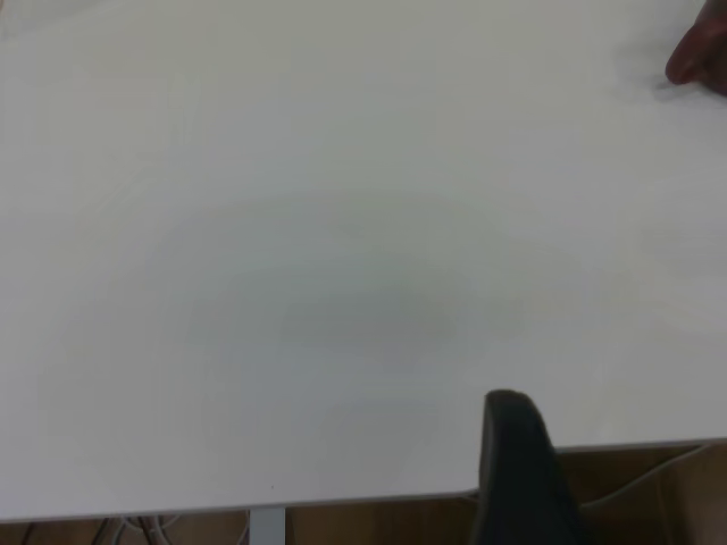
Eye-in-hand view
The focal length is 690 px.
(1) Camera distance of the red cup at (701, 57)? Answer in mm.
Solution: Close to 525 mm.
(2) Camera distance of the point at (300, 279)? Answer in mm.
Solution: Close to 518 mm.
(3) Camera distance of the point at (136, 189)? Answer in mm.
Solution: Close to 562 mm.
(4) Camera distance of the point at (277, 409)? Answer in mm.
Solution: Close to 476 mm.
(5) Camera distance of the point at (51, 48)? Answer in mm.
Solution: Close to 635 mm.
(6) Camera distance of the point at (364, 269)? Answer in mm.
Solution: Close to 518 mm.
